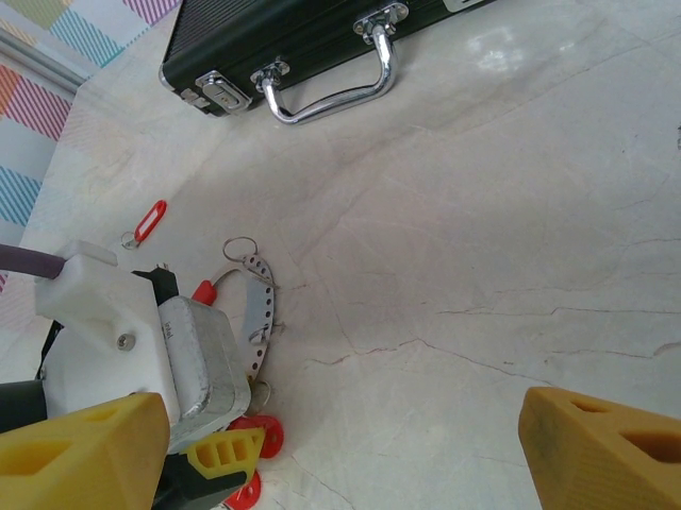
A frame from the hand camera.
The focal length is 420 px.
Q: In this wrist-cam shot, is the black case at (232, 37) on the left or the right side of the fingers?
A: left
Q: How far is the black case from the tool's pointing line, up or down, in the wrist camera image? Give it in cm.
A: 8.2 centimetres up
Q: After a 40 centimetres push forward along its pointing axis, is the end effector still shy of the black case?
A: nope
